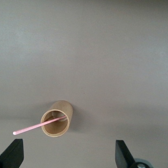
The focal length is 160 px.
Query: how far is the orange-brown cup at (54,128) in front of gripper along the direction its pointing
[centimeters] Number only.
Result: 31.4
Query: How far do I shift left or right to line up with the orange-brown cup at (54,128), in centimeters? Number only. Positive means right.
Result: -6.8
